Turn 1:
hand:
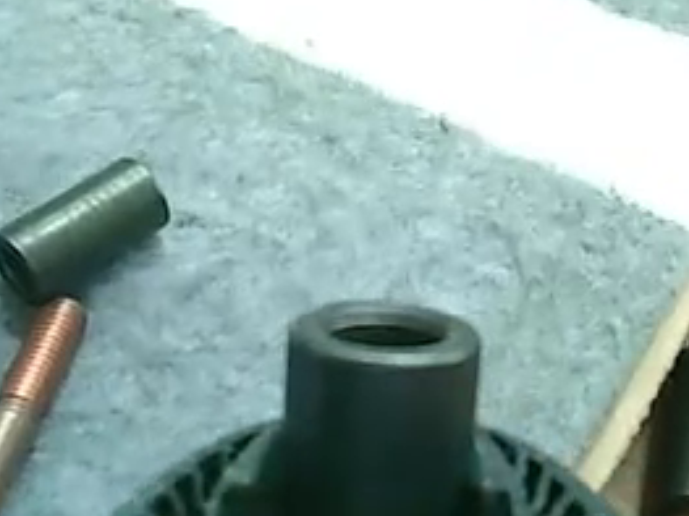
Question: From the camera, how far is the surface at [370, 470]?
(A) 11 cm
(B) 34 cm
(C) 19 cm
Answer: A

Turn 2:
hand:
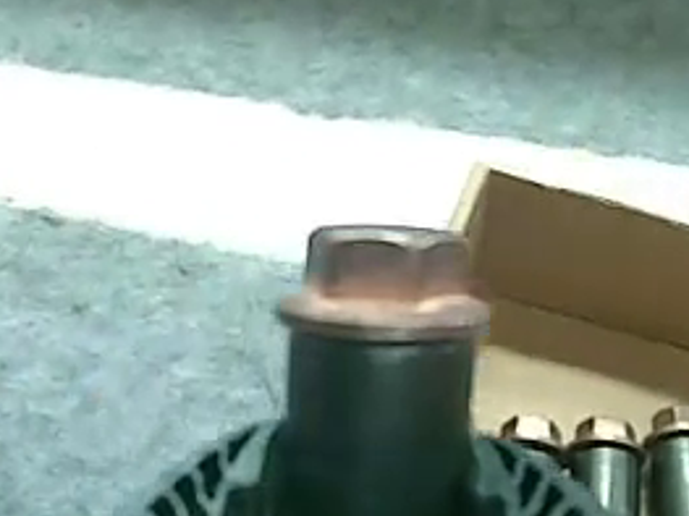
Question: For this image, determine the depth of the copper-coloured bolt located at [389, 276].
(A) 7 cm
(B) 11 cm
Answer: B

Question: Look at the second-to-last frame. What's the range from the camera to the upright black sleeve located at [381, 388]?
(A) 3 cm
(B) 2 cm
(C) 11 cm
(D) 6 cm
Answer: C

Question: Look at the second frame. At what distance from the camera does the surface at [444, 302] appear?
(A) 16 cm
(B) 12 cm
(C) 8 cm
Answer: B

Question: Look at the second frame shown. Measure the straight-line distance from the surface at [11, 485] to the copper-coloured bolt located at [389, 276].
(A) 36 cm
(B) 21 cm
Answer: B

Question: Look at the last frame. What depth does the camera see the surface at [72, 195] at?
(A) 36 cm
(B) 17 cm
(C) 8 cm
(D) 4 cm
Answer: A

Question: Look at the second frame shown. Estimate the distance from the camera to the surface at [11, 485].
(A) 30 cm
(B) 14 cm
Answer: A

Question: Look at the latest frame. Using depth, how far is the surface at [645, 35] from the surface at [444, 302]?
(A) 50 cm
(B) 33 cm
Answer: B

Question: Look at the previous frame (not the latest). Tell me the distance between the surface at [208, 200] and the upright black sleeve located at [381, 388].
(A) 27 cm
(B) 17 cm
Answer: B

